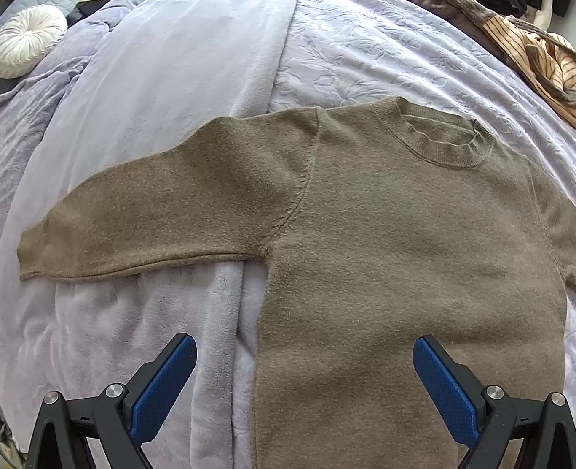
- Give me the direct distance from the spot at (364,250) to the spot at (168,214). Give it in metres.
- About 0.191 m
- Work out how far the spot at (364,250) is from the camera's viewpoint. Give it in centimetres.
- About 23.1 cm
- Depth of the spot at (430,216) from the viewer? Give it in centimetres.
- About 23.8 cm
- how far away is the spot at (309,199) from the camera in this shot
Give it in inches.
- About 9.8 in
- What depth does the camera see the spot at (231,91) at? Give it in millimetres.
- About 298 mm
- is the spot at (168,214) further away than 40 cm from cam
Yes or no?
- No
